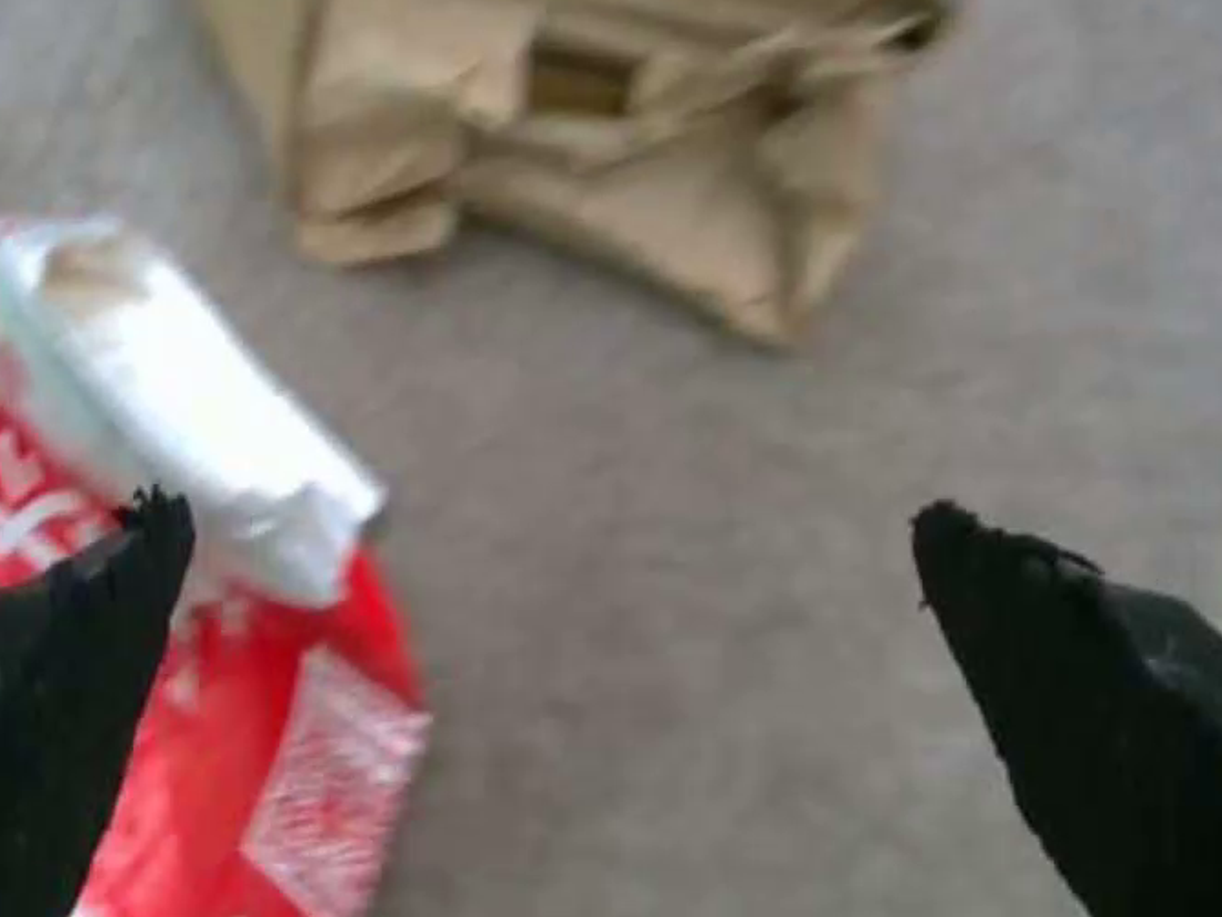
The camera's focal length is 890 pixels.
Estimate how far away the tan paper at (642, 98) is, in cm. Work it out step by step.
True size ≈ 15.4 cm
Edge pixels: (208, 17), (879, 142)
Apparent size = sqrt((879 - 208)^2 + (142 - 17)^2) = 683 px
Depth = focal length * true size / apparent size = 890 * 15.4 / 683 = 20.1 cm
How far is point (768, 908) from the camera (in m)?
0.19
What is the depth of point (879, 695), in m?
0.20
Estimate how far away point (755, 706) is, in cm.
19.7
